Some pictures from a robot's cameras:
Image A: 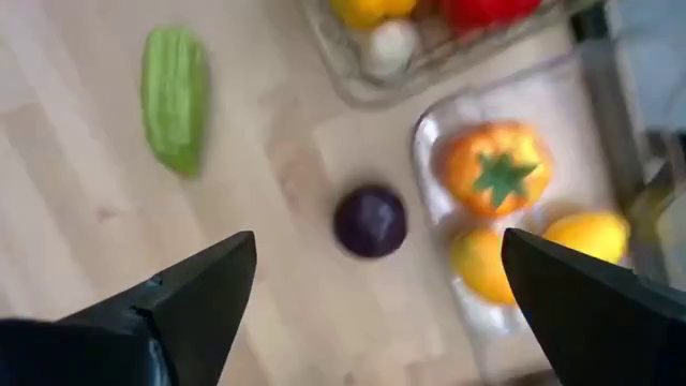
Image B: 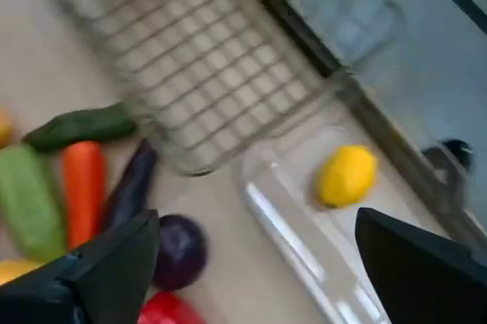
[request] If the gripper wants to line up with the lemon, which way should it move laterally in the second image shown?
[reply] right
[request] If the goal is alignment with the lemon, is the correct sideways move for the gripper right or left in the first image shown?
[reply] right
